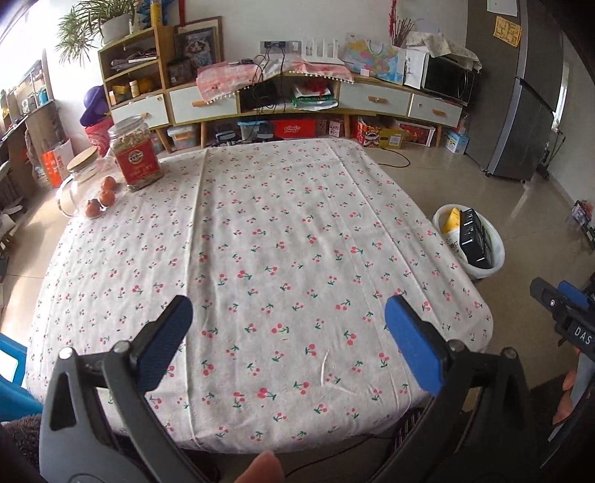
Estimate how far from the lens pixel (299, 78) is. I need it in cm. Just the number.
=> 111.3
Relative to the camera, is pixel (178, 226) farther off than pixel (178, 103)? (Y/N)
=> N.
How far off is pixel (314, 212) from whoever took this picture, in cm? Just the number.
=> 36.8
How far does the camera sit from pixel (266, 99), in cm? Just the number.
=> 107.2
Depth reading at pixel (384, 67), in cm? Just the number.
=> 107.5
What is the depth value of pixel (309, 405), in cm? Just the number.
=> 17.6
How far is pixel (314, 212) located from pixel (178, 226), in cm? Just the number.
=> 22.1
